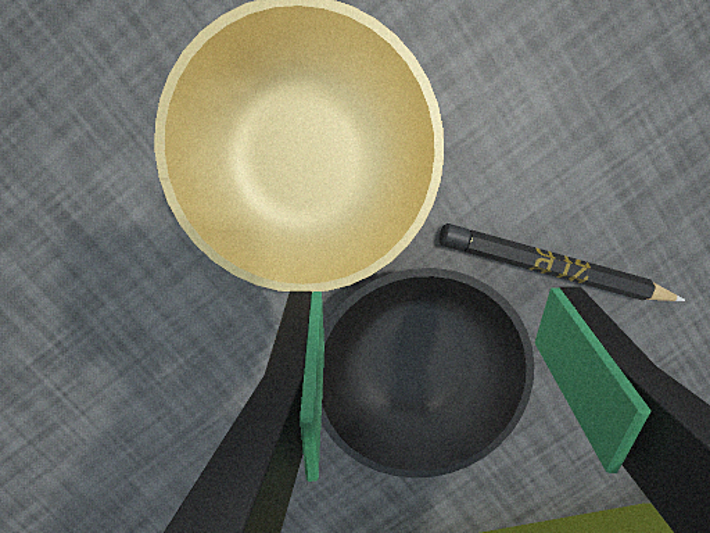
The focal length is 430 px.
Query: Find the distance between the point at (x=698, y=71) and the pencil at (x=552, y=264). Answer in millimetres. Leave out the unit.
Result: 88
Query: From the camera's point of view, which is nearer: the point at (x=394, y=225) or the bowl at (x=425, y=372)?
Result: point at (x=394, y=225)
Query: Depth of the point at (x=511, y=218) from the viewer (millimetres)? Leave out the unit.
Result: 169
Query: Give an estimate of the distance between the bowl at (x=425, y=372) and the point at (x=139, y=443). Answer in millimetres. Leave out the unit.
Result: 123
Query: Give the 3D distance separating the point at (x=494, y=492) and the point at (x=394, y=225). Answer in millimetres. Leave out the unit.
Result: 132
